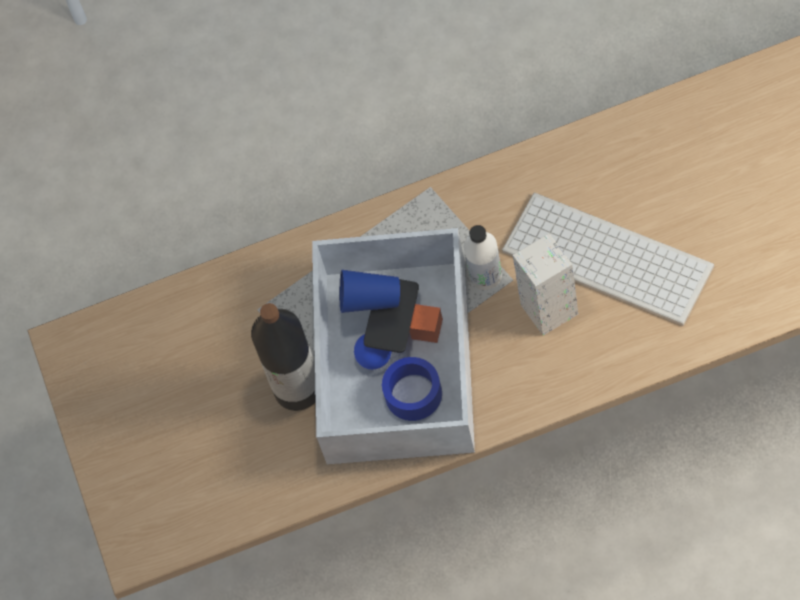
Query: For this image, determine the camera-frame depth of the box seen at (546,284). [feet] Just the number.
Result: 13.7
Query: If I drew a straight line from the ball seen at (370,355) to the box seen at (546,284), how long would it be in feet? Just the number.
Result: 1.1
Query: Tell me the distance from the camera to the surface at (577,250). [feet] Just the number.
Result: 14.4
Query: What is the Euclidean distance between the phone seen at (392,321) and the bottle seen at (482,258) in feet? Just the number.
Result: 0.6
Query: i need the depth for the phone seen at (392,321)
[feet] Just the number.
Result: 14.1
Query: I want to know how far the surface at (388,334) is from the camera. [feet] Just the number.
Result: 14.0
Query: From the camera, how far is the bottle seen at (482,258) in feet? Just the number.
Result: 14.0
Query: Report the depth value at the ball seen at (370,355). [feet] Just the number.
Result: 14.0
